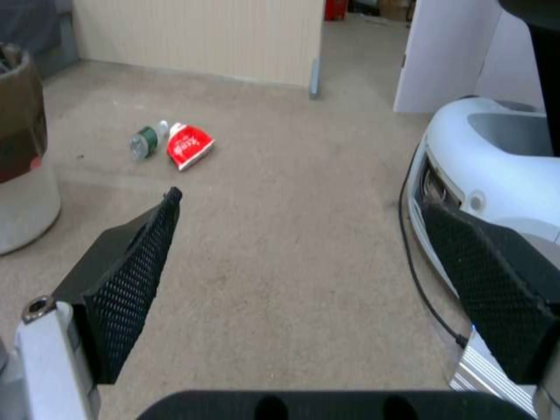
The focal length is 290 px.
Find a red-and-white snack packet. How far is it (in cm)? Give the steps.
Pixel: (189, 143)
Edge pixels: (169, 154), (202, 130)
Size in the image = √((202 - 169)² + (154 - 130)²) = 41 px
True size ≈ 13.2 cm
Distance = focal length · true size / size in the image = 290 · 13.2 / 41 = 93.4 cm
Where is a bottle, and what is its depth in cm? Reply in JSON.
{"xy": [144, 142], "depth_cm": 85.1}
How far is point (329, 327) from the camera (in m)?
0.53
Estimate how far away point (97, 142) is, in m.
0.93
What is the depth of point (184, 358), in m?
0.47
